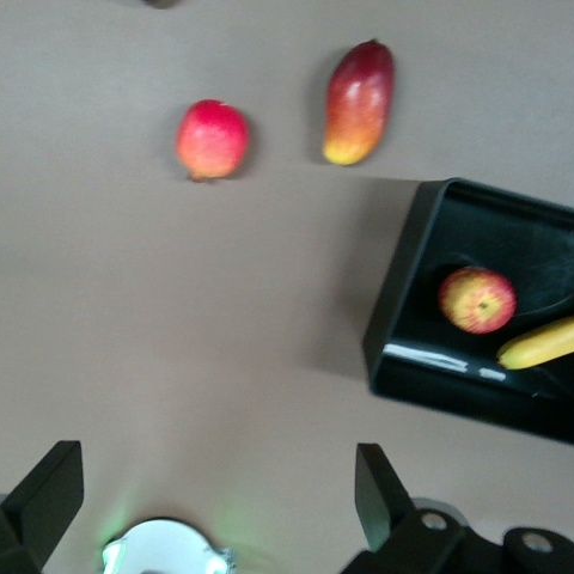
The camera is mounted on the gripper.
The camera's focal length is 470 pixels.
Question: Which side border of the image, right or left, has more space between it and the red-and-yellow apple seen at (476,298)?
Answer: left

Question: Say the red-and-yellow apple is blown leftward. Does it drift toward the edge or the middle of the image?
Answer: the middle

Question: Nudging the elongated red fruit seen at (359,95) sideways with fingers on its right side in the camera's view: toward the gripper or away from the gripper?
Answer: toward the gripper

